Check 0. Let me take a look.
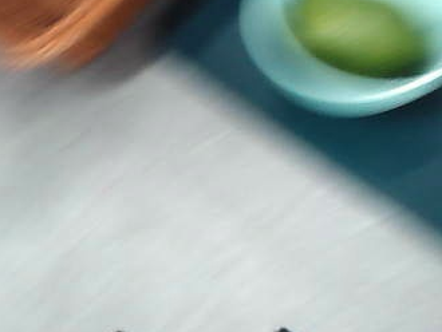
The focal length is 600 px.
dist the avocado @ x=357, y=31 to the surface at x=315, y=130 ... 64 mm
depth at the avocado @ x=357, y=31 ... 342 mm
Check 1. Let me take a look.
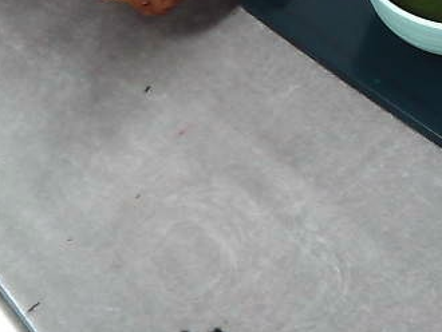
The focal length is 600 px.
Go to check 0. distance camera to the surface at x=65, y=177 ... 396 mm
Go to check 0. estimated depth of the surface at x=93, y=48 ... 413 mm
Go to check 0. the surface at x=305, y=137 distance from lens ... 374 mm
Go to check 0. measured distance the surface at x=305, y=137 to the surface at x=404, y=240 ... 85 mm
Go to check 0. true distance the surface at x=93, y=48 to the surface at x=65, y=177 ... 90 mm
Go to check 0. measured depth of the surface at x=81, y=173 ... 395 mm
